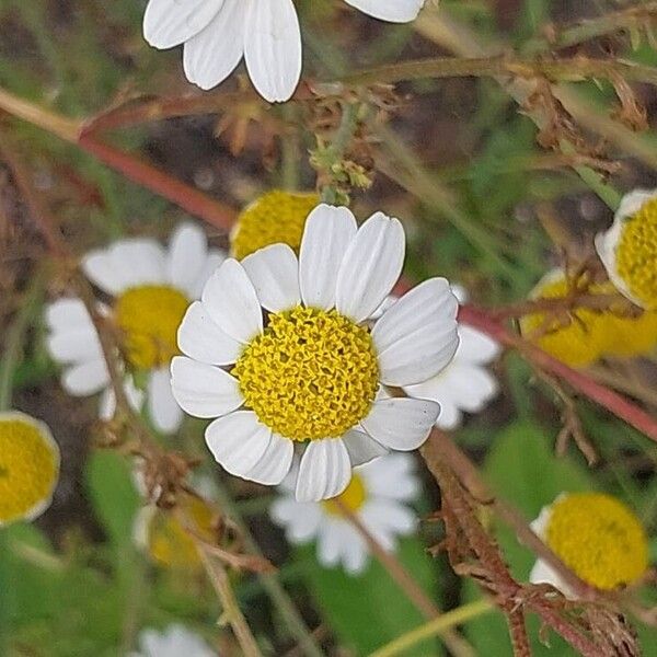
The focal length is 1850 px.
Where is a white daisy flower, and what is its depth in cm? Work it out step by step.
Position in the image: (314, 354)
Opposite edges: (214, 452), (404, 249)
Span in the image = √((404 - 214)² + (452 - 249)²) = 278 px
Real span ≈ 1.8 cm
Depth = focal length · real span / span in the image = 1850 · 1.8 / 278 = 12.0 cm
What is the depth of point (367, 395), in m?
0.118
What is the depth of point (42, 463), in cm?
14.0
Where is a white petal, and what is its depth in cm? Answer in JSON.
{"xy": [370, 267], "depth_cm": 11.7}
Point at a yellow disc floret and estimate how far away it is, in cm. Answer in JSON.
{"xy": [309, 373], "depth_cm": 11.7}
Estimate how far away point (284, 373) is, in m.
0.117
